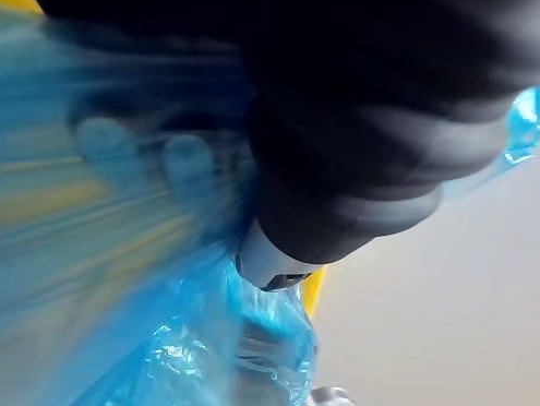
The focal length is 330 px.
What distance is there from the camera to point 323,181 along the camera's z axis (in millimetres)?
70

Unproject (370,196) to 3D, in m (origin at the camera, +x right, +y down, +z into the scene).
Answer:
(0.021, -0.001, 0.069)

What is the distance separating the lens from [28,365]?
4.64 inches

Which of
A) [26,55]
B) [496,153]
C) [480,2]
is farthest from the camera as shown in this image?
[26,55]

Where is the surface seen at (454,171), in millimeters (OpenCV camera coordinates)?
(34, -6, 61)

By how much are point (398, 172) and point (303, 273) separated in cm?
4.5

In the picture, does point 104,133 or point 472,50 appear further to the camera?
point 104,133

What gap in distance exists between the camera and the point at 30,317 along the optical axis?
0.118 m

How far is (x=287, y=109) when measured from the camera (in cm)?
6.4

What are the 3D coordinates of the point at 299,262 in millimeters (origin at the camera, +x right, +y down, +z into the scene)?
(8, 16, 87)

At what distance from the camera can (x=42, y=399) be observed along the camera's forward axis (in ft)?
0.395

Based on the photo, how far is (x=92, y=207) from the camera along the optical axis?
0.129 metres

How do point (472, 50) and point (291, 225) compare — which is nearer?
point (472, 50)

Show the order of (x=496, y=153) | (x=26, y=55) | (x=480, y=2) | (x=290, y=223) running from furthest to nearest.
(x=26, y=55) → (x=290, y=223) → (x=496, y=153) → (x=480, y=2)

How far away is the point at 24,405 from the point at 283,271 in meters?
0.114

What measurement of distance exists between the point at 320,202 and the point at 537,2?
0.046m

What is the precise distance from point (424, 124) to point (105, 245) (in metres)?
0.122

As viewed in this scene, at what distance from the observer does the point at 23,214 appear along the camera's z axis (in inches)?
4.86

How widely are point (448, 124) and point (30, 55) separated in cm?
13.8

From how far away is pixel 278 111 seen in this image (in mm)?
67

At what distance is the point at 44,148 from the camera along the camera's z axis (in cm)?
12.5

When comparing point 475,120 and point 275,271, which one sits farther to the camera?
point 275,271

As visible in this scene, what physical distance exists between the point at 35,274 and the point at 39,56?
79 mm
